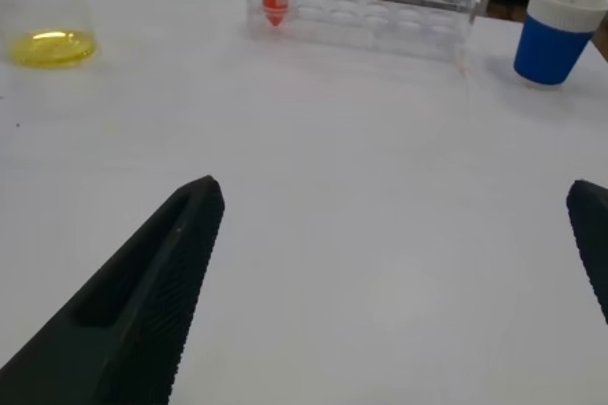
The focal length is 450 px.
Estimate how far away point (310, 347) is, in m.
0.242
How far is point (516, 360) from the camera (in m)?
0.252
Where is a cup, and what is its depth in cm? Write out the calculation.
Position in the image: (568, 8)
Edges: (524, 27), (588, 42)
Apparent span = √((588 - 524)² + (42 - 27)²) = 66 px
Real span ≈ 6.5 cm
Distance from the camera = focal length × real span / apparent span = 450 × 6.5 / 66 = 44.3 cm
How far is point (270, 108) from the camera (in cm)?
40.2
